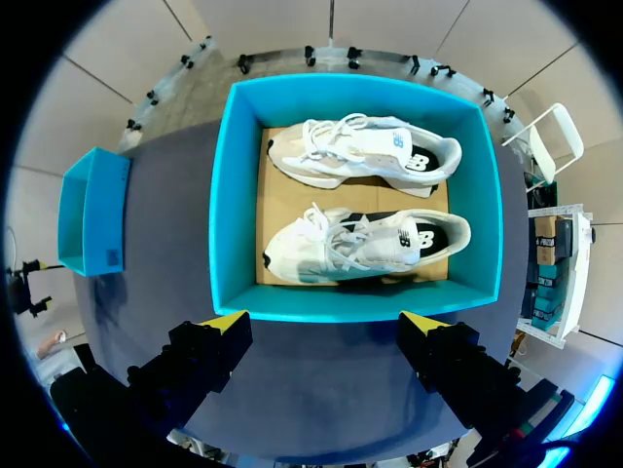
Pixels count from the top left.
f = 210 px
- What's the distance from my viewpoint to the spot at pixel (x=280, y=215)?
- 13.2 inches
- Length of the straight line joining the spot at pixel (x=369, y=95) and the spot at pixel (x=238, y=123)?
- 7.4 inches
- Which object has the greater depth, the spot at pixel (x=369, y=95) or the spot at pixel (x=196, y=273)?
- the spot at pixel (x=196, y=273)
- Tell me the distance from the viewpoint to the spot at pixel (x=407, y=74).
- 43.6 inches
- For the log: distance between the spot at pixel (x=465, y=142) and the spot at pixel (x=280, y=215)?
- 13.6 inches
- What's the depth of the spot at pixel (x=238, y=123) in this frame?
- 9.0 inches
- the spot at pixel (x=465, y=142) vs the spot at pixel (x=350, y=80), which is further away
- the spot at pixel (x=465, y=142)
